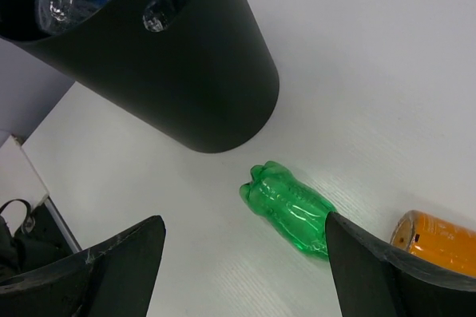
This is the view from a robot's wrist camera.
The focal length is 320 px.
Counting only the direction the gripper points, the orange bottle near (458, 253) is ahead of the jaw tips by 0.03 meters.
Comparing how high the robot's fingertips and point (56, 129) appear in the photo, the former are lower.
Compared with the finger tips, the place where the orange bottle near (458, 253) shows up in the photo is lower.
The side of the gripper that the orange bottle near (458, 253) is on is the right.
